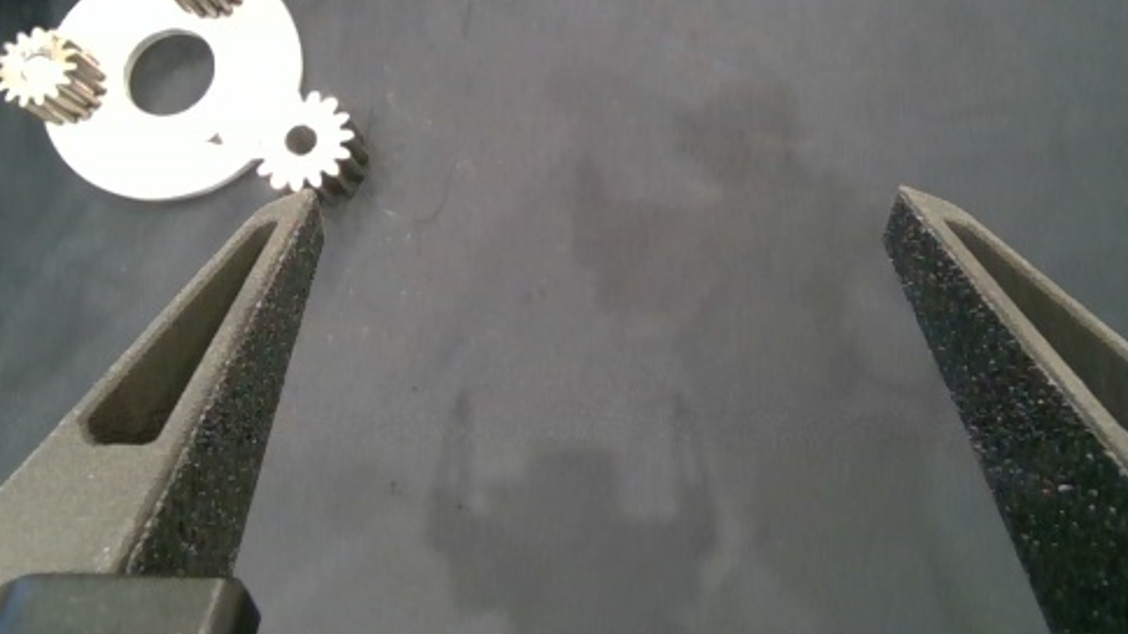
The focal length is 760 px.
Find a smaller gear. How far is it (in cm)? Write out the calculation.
Position in the image: (50, 80)
Opposite edges: (32, 110), (67, 40)
Size in pixels = sqrt((67 - 32)^2 + (110 - 40)^2) = 78 px
Actual size ≈ 3.9 cm
Distance = focal length * actual size / size in pixels = 760 * 3.9 / 78 = 38.0 cm
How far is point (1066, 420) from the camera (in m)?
0.08
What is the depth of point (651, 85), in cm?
39.9
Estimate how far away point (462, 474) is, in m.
0.36
